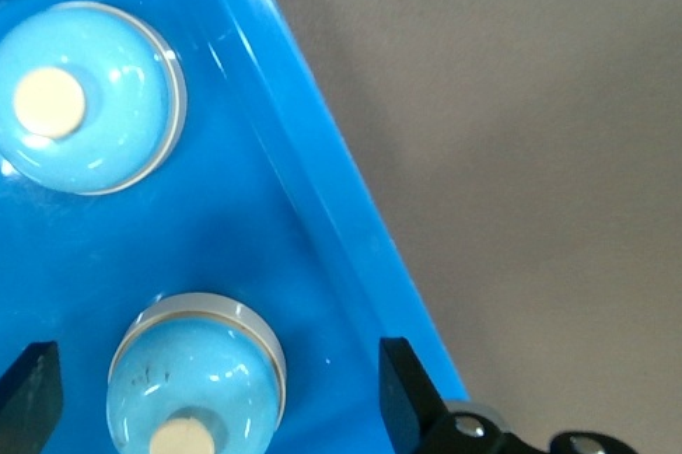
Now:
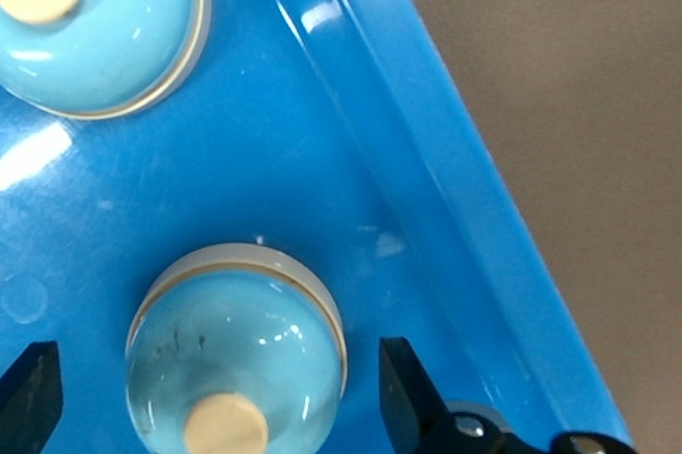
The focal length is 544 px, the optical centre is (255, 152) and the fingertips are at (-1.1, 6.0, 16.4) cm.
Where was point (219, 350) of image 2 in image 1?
[180, 384]
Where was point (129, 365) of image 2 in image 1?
[110, 390]
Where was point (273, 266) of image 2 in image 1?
[228, 315]
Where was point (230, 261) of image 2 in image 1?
[194, 310]
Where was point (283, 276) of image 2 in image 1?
[236, 324]
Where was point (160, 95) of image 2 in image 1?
[144, 176]
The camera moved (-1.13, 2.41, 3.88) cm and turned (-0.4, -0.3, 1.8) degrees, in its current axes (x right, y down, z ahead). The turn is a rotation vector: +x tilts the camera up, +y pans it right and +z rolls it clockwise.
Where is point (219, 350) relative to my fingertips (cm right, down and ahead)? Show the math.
In image 1: (180, 384)
Lens distortion: small
Without the rotation = (180, 384) rotated by (0.4, 0.3, -1.8) degrees = (190, 382)
Parallax in y = 382 - 350 = 32 px
Pixels from centre = 382 - 152 = 230 px
Depth = (focal length × move down - pixels from centre × move ahead) / parallax = (544 × 2.41 - 230 × 3.88) / 32 = (1311.04 - 892.4) / 32 = 418.64 / 32 = 13.1 cm
Right of the camera = (x - centre x) × depth / focal length = (219 - 255) × 13.1 / 544 = -0.9 cm
Down from the camera = (y - centre y) × depth / focal length = (350 - 152) × 13.1 / 544 = 4.8 cm
From the fingertips = (right, down, depth) - fingertips = (-0.9, 4.8, 13.1) - (-1.1, 6.0, 16.4) = (0.2, -1.2, -3.3) cm
Would the fingertips close on that exact spot? maybe
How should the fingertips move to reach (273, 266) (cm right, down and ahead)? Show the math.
In image 1: (228, 315)
Lens distortion: small
Without the rotation = (228, 315) rotated by (0.4, 0.3, -1.8) degrees = (236, 312)
Parallax in y = 312 - 266 = 46 px
Pixels from centre = 312 - 152 = 160 px
Depth = (focal length × move down - pixels from centre × move ahead) / parallax = (544 × 2.41 - 160 × 3.88) / 46 = (1311.04 - 620.8) / 46 = 690.24 / 46 = 15.0 cm
Right of the camera = (x - centre x) × depth / focal length = (273 - 255) × 15.0 / 544 = 0.5 cm
Down from the camera = (y - centre y) × depth / focal length = (266 - 152) × 15.0 / 544 = 3.1 cm
From the fingertips = (right, down, depth) - fingertips = (0.5, 3.1, 15.0) - (-1.1, 6.0, 16.4) = (1.6, -2.9, -1.4) cm
Would the fingertips close on that exact spot? no
